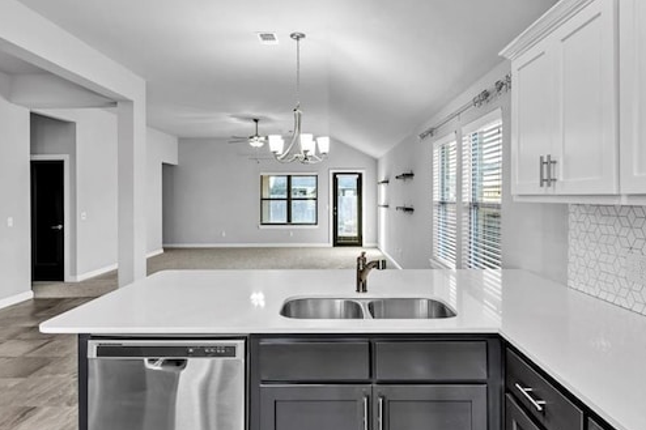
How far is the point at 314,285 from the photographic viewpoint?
2.52 metres

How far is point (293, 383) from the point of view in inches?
69.6

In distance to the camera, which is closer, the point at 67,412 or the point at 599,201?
the point at 599,201

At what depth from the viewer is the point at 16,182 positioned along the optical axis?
19.8 ft

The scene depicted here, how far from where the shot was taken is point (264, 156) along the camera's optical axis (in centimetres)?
1200

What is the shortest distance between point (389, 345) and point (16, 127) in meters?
6.27

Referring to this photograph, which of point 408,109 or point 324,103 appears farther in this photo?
point 324,103

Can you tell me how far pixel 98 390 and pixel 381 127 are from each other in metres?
6.52

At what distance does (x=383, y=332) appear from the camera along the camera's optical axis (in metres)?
1.74

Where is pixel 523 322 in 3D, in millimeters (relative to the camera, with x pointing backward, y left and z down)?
(-1731, -773, 411)

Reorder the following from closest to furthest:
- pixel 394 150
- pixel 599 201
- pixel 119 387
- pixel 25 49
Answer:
pixel 599 201 < pixel 119 387 < pixel 25 49 < pixel 394 150

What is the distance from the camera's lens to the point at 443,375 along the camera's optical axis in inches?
68.8

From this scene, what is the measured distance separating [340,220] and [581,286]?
33.9 ft

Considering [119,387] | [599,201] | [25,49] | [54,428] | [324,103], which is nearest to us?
[599,201]

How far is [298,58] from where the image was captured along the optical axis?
4768mm

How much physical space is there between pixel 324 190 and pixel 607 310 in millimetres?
10614

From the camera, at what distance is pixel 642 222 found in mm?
1746

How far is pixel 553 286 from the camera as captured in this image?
2357mm

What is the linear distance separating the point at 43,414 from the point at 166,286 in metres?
1.41

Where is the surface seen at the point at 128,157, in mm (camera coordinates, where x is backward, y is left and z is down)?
(-5180, 2219, -662)

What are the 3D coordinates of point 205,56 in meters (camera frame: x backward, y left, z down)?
(-4.68, 1.22, -1.66)

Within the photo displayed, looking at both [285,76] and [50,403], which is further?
[285,76]

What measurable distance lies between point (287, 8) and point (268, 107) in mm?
4246
